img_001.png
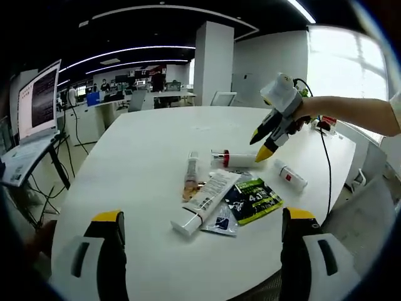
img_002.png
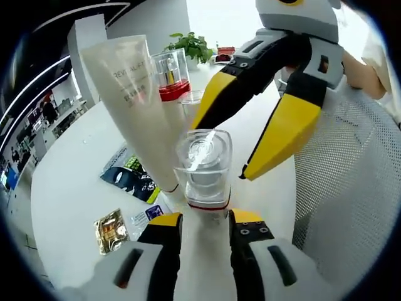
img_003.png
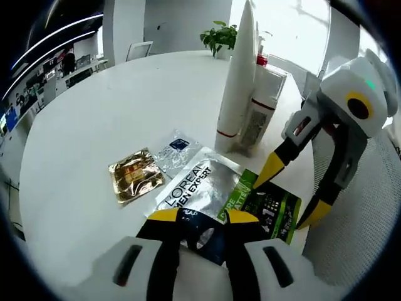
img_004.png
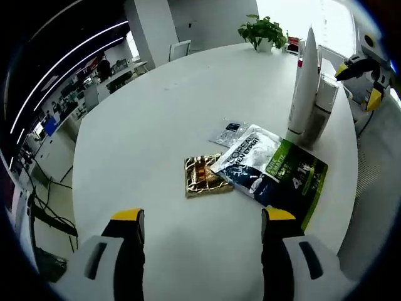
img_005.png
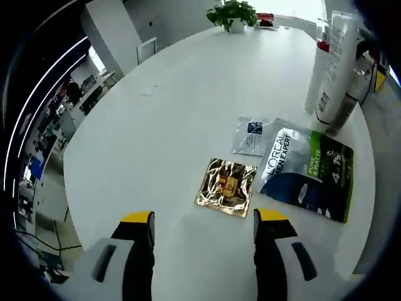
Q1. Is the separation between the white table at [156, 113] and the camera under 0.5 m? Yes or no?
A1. Yes.

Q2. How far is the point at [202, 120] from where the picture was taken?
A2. 0.223 m.

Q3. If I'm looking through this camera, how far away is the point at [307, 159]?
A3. 0.134 m.

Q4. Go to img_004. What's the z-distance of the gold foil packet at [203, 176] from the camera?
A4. 0.184 m.

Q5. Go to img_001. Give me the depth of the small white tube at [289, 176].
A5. 0.292 m.

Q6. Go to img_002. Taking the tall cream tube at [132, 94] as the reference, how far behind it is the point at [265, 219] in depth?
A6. 0.061 m.

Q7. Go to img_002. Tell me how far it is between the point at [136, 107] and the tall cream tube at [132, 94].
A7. 0.010 m.

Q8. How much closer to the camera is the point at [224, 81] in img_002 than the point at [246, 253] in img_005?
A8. 0.027 m.

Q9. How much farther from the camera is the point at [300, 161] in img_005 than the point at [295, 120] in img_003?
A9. 0.023 m.

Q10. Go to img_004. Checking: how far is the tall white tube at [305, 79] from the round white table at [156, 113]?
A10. 0.333 m.

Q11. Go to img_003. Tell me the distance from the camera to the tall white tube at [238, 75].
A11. 0.104 m.

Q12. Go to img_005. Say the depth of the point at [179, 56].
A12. 0.510 m.

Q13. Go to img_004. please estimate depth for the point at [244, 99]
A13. 0.294 m.

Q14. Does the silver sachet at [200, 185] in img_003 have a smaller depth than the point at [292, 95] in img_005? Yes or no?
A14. Yes.

